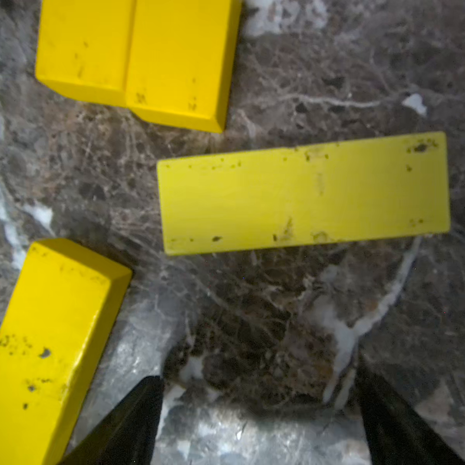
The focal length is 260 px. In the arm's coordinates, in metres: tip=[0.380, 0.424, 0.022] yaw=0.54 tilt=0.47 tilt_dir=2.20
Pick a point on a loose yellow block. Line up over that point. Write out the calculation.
Loose yellow block: at (303, 193)
Going straight down, the gripper lands at: (258, 383)
Offset right in the image ≈ 0.014 m
Offset up in the image ≈ 0.064 m
Image right, in the arm's axes = (cos(yaw), sin(yaw)) = (cos(0.54), sin(0.54)) = (0.858, 0.514)
Image up, in the arm's axes = (-sin(yaw), cos(yaw)) = (-0.514, 0.858)
Move = offset right × image right + offset up × image up = 0.014 × (0.858, 0.514) + 0.064 × (-0.514, 0.858) = (-0.021, 0.062) m
New position = tip + move = (0.380, 0.424) + (-0.021, 0.062) = (0.359, 0.486) m
Distance to move = √((-0.021)² + 0.062²) = 0.065 m
Already lined up (within 0.02 m)? 0.065 ≥ 0.02, so no
